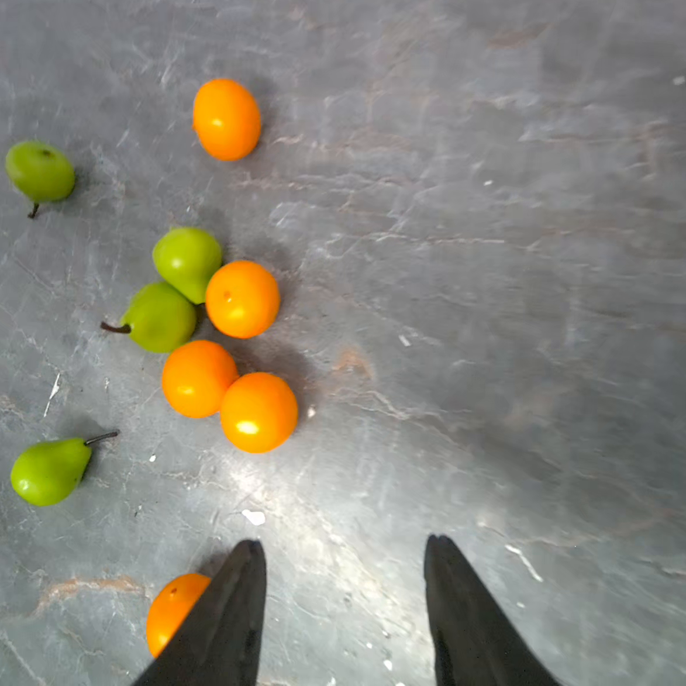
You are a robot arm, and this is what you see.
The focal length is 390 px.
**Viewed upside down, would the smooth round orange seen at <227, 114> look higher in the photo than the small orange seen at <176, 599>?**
No.

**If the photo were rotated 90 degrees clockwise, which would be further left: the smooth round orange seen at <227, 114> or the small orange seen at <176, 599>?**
The small orange.

